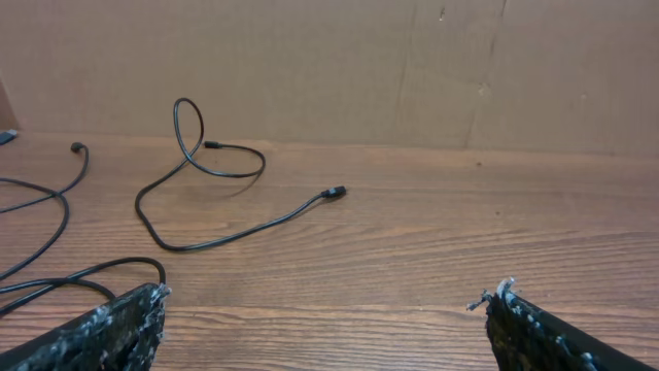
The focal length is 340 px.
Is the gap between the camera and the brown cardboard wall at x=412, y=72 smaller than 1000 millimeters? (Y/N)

Y

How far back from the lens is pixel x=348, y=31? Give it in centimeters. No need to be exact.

Close to 54 centimeters.

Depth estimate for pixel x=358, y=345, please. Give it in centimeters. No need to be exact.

It's about 27 centimeters away.

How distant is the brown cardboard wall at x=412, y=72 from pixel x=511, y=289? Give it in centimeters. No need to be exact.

Around 39 centimeters, point to point.

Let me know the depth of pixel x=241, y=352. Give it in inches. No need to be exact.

Pixel x=241, y=352 sits about 10 inches away.

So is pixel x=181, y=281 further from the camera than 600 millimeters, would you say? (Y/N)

N

